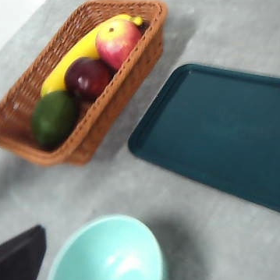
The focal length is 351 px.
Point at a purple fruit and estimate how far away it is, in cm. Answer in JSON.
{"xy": [87, 77], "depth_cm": 49.0}
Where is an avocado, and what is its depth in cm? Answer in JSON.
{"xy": [54, 118], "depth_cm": 48.8}
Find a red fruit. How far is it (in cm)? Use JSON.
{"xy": [117, 39], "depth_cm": 49.3}
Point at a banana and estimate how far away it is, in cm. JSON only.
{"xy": [75, 54], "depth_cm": 54.2}
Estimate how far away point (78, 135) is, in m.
0.429
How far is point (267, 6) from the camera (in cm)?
51.8
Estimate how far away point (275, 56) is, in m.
0.461
